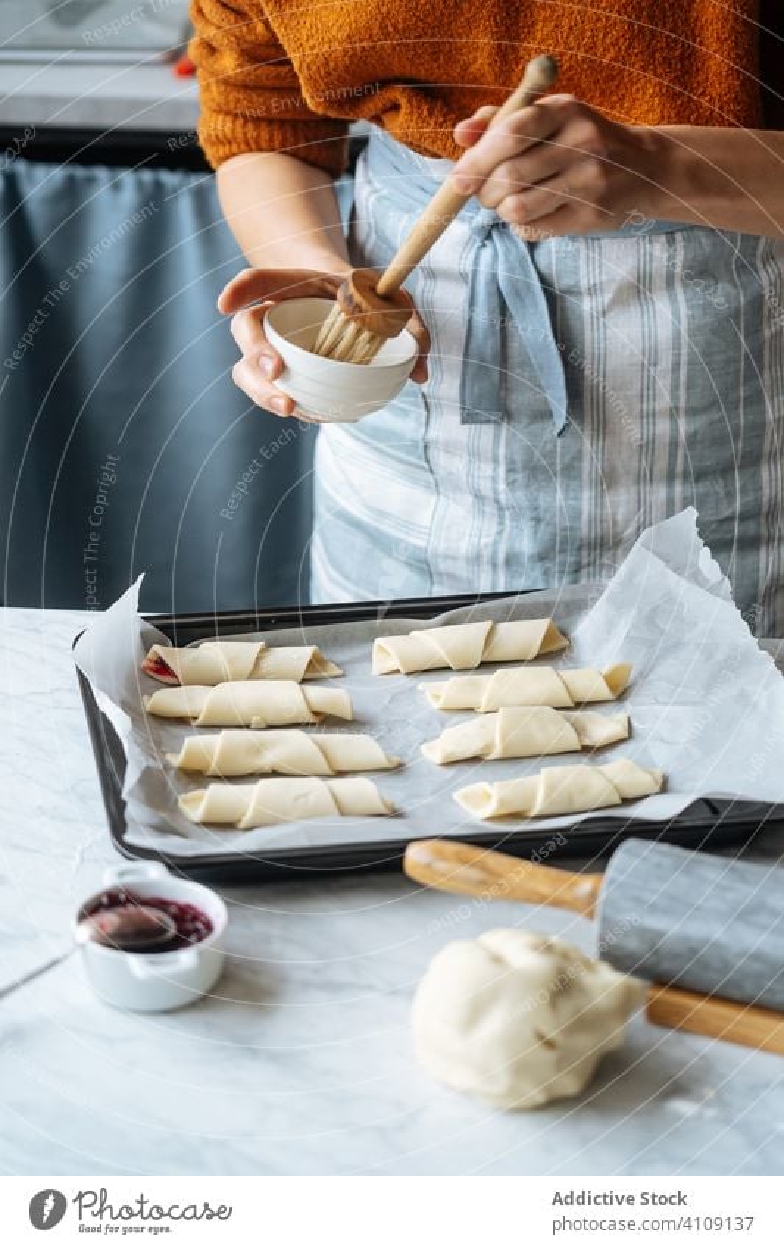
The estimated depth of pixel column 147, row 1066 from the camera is 1.13 meters.
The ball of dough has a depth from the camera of 1.10 meters.
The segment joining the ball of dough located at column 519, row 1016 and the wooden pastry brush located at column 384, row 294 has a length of 0.48 meters.
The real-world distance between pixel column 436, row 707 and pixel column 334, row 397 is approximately 0.22 meters.
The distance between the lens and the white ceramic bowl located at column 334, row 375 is 1.37 meters.
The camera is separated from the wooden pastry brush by 1.36 meters.
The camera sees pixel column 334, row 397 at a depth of 1.38 meters.
